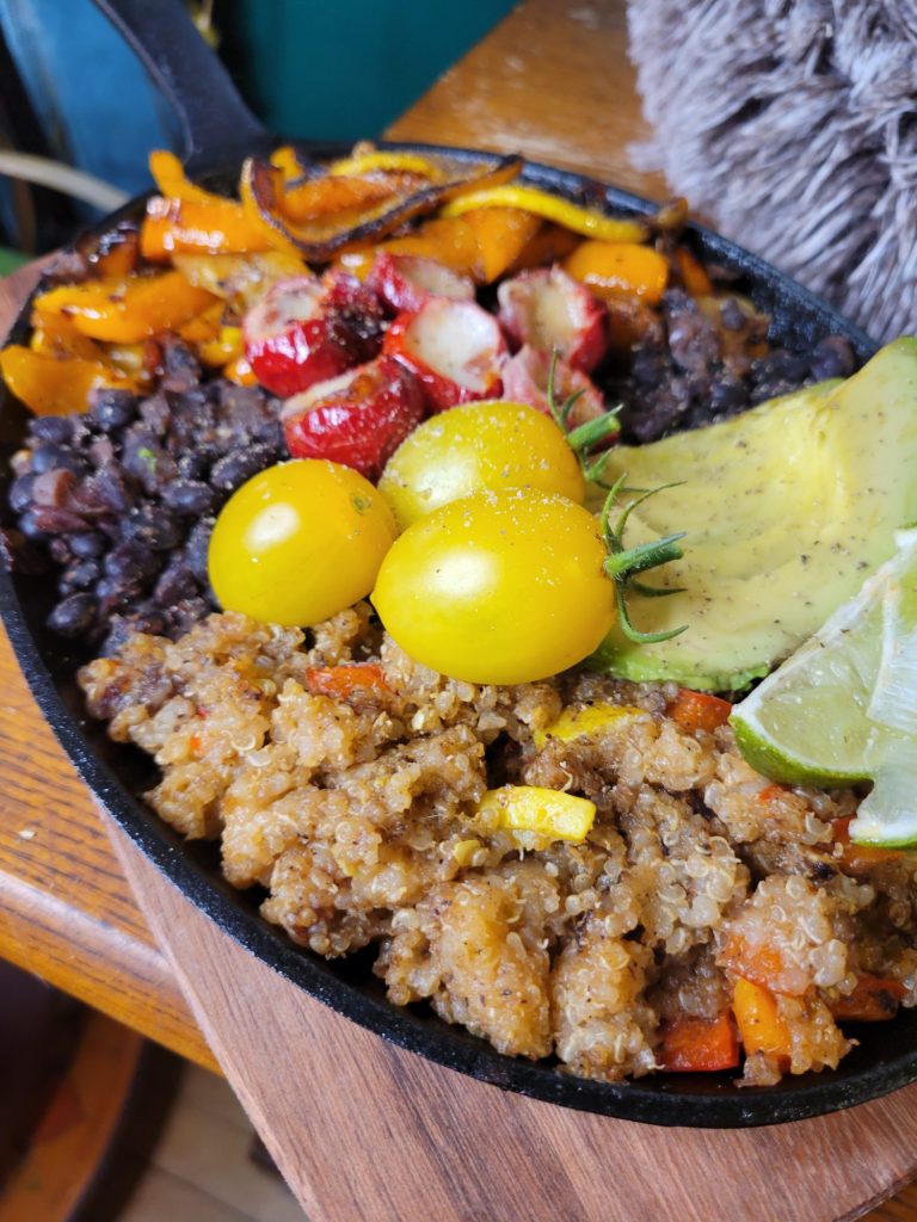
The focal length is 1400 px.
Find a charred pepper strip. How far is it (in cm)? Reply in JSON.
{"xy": [367, 220], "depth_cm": 25.8}
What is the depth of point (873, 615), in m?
0.193
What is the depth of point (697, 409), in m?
0.246
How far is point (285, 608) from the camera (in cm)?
20.8
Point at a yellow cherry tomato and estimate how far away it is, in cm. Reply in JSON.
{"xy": [499, 587], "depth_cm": 19.1}
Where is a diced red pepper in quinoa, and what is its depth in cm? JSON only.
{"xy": [700, 1045], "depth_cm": 18.1}
